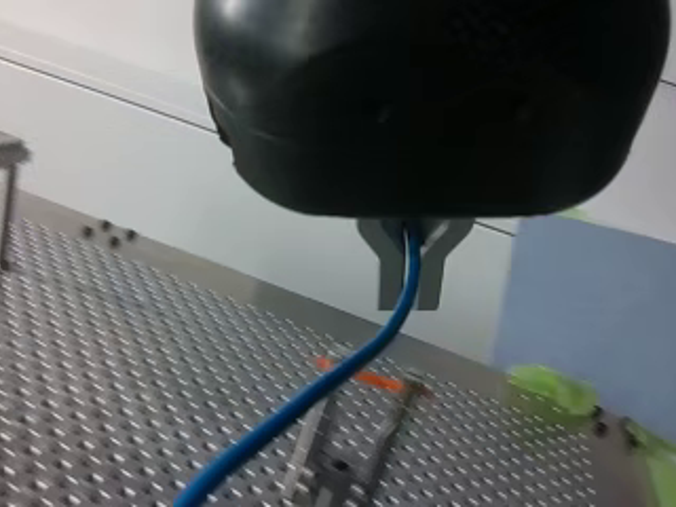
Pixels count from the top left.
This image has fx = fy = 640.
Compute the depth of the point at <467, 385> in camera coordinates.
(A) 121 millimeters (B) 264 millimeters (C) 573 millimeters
C
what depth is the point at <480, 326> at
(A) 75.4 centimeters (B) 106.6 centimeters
B
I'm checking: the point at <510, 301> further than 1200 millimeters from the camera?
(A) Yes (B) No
B
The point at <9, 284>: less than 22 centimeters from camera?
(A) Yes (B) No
B
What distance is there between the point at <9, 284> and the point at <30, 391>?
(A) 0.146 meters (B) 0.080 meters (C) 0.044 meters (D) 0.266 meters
A
